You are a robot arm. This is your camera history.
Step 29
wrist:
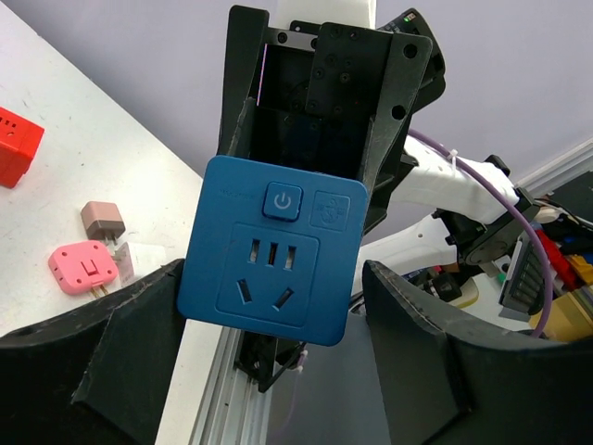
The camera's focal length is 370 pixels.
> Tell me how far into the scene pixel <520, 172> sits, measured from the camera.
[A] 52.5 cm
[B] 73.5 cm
[B] 73.5 cm
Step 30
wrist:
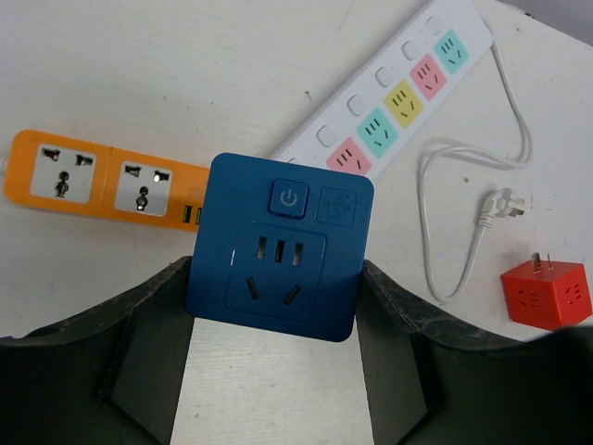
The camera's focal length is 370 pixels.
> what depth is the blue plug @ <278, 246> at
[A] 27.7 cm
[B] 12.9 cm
[B] 12.9 cm
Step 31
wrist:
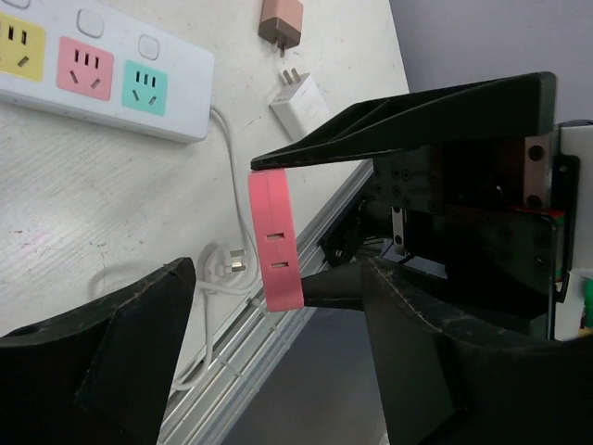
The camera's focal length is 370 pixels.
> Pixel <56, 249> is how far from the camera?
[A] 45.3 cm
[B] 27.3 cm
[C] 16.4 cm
[B] 27.3 cm
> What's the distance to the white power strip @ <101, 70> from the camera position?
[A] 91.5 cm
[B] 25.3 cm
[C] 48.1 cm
[B] 25.3 cm
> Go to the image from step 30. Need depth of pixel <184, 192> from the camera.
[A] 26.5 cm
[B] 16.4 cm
[A] 26.5 cm
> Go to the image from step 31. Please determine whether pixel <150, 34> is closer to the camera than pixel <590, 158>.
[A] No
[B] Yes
[A] No
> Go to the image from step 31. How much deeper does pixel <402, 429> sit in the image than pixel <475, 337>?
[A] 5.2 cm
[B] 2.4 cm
[B] 2.4 cm
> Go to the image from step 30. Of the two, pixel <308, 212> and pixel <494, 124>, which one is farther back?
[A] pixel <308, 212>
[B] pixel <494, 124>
[B] pixel <494, 124>
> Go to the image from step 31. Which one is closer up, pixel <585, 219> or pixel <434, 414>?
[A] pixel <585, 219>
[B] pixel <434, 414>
[B] pixel <434, 414>
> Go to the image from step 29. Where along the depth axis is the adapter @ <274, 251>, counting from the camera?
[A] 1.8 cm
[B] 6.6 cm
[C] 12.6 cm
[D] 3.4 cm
[C] 12.6 cm
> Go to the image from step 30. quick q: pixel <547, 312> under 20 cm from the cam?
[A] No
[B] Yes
[A] No
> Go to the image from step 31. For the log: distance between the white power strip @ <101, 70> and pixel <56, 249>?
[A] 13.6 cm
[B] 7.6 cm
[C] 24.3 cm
[A] 13.6 cm
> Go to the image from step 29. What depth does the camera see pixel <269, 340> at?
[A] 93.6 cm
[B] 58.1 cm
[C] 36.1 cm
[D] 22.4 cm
[B] 58.1 cm
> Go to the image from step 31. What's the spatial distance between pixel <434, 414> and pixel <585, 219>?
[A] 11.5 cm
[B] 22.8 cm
[A] 11.5 cm
